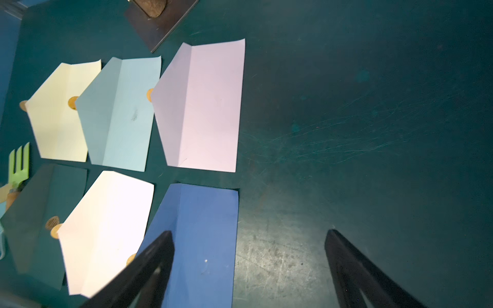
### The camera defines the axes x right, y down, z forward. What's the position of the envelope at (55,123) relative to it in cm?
(-45.6, -4.5, 41.1)

